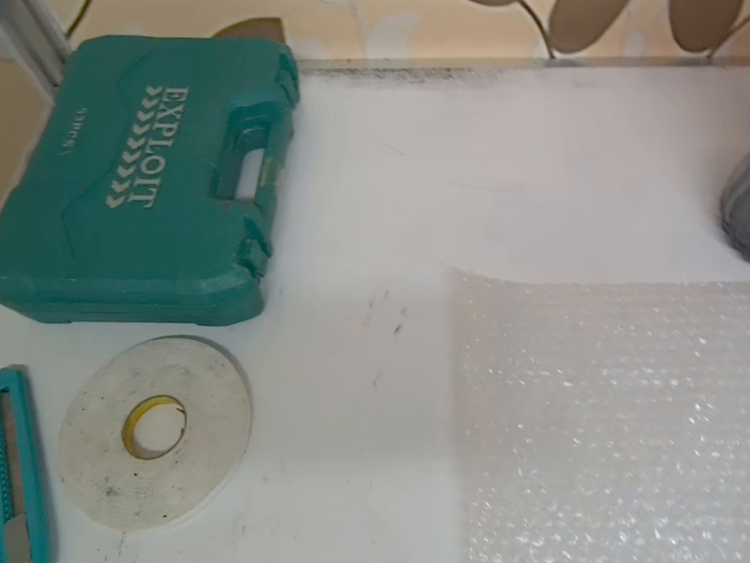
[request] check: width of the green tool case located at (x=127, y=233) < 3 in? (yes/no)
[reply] no
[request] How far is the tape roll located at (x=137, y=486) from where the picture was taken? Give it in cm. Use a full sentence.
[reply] Looking through the camera, the tape roll located at (x=137, y=486) is about 33.3 cm away.
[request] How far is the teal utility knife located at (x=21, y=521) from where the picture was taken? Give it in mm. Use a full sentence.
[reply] From where the picture was taken, the teal utility knife located at (x=21, y=521) is about 320 mm away.
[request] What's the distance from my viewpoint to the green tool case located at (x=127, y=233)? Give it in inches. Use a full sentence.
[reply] The green tool case located at (x=127, y=233) has a depth from the camera of 14.4 in.
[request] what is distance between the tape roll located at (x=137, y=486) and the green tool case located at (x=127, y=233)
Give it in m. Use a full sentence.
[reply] The Euclidean distance from the tape roll located at (x=137, y=486) to the green tool case located at (x=127, y=233) measures 0.160 m.
